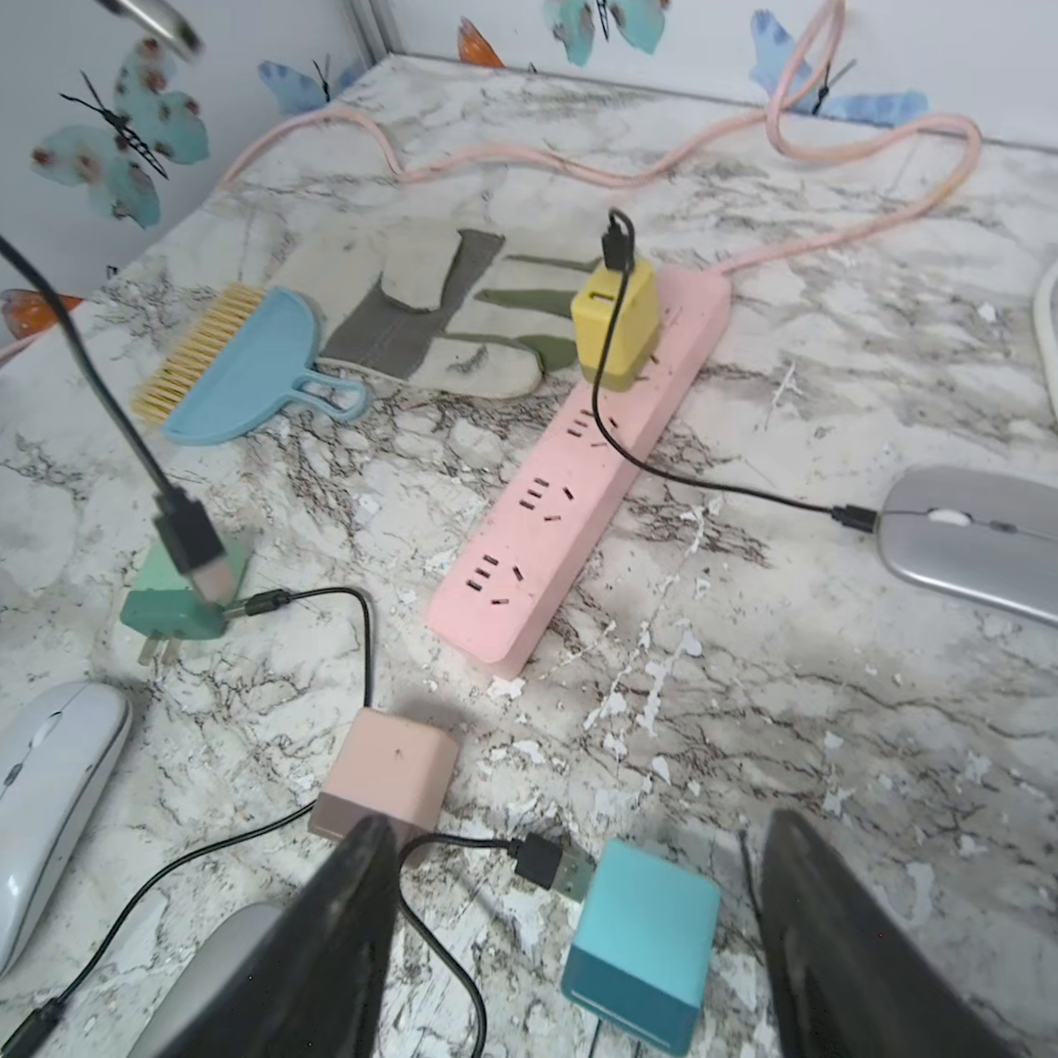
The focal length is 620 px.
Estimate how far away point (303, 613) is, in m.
0.306
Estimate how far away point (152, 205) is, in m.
0.566
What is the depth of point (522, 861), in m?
0.224
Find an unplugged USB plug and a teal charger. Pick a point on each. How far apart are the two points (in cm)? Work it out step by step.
Unplugged USB plug: pixel (554, 866), depth ≈ 22.4 cm
Teal charger: pixel (637, 949), depth ≈ 19.3 cm
Offset in the image plane ≈ 2.7 cm
Depth offset = 22.4 − 19.3 = 3.1 cm
Distance = √(offset in the image plane² + depth offset²) = √(2.7² + 3.1²) = 4.1 cm
